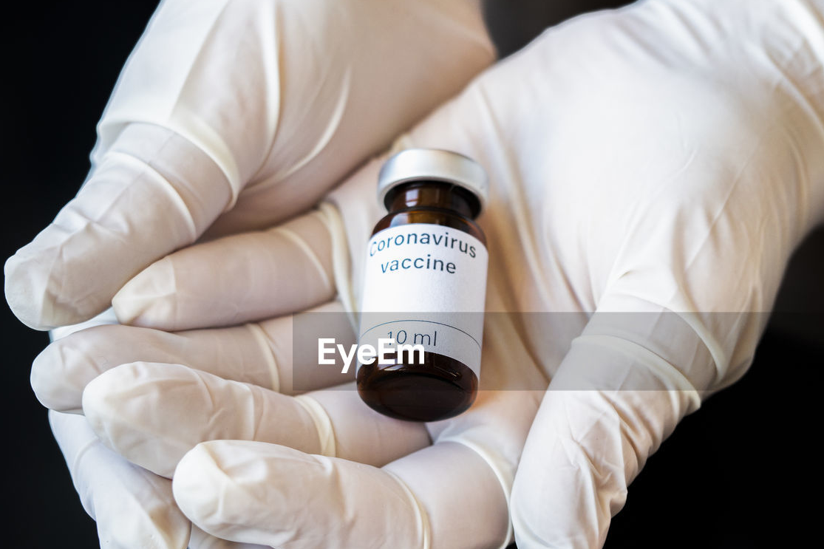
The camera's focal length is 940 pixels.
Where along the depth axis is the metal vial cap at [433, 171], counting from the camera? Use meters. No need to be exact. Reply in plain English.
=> Seen from the camera, the metal vial cap at [433, 171] lies at a depth of 0.18 m.
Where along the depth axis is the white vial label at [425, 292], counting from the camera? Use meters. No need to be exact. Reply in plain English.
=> Seen from the camera, the white vial label at [425, 292] lies at a depth of 0.17 m.
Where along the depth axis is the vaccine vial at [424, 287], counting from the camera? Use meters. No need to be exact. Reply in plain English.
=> Seen from the camera, the vaccine vial at [424, 287] lies at a depth of 0.17 m.
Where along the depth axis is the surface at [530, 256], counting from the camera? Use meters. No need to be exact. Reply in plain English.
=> Seen from the camera, the surface at [530, 256] lies at a depth of 0.20 m.
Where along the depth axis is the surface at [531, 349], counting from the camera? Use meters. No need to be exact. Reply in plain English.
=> Seen from the camera, the surface at [531, 349] lies at a depth of 0.20 m.
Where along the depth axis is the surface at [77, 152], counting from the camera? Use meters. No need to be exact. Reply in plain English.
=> Seen from the camera, the surface at [77, 152] lies at a depth of 0.24 m.
